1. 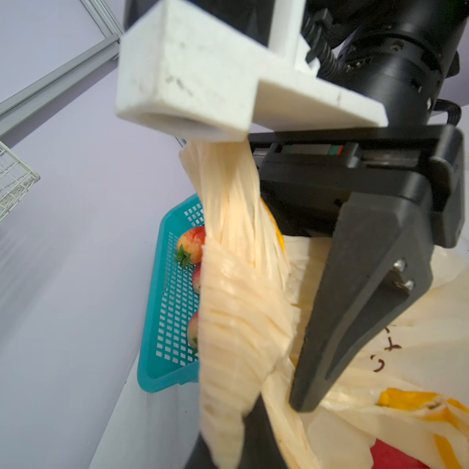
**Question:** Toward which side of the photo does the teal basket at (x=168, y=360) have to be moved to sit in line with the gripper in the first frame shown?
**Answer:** right

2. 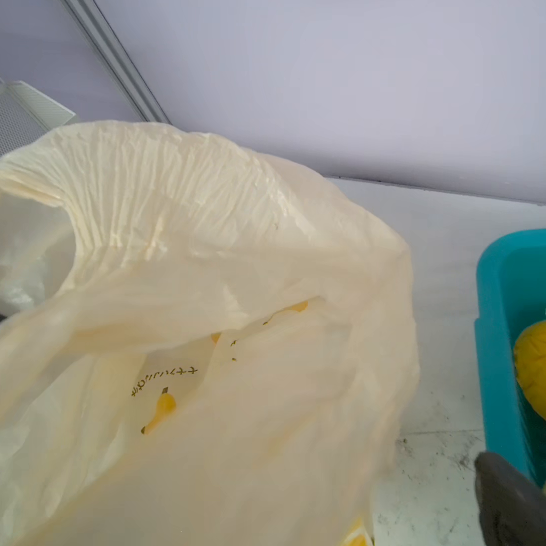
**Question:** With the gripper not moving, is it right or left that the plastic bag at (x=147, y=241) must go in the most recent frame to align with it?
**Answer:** right

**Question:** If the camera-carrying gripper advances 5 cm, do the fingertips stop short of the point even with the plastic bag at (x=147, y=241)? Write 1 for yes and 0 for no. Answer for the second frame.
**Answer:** 1

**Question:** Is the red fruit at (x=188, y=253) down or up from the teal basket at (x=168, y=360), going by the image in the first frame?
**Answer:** up

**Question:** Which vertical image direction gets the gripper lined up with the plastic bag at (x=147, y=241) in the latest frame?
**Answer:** up

